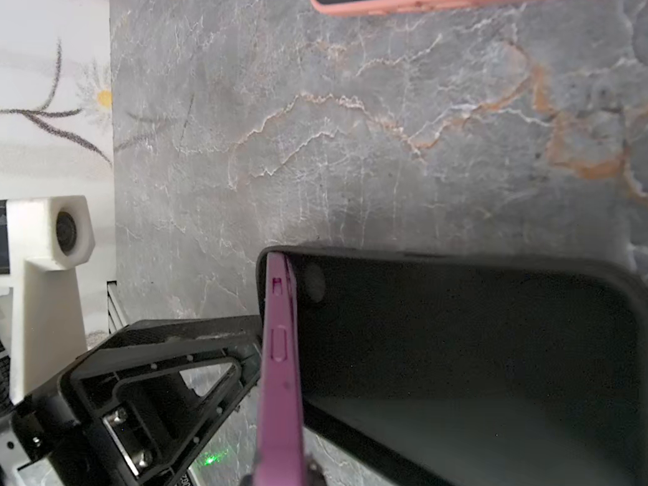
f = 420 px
How far from the camera would you say the black case at pixel <476, 405> is?
A. 2 cm
B. 3 cm
C. 12 cm
D. 6 cm
C
Which object lies further away from the lens, the purple-edged phone at pixel <276, 405> or pixel <417, 182>?
A. the purple-edged phone at pixel <276, 405>
B. pixel <417, 182>
B
Estimate the distance between the camera and pixel <542, 58>.
A. 11 cm
B. 7 cm
C. 5 cm
D. 15 cm
A
What's the camera's distance to pixel <194, 40>?
A. 43 cm
B. 68 cm
C. 27 cm
C
distance from camera to pixel <149, 447>?
A. 18 cm
B. 10 cm
C. 33 cm
D. 5 cm
A
Is the separation between pixel <250, 293> and the camera under 36 cm?
A. No
B. Yes
B
Which one is more in the foreground, pixel <490, 100> or pixel <52, 58>?
A. pixel <52, 58>
B. pixel <490, 100>
B
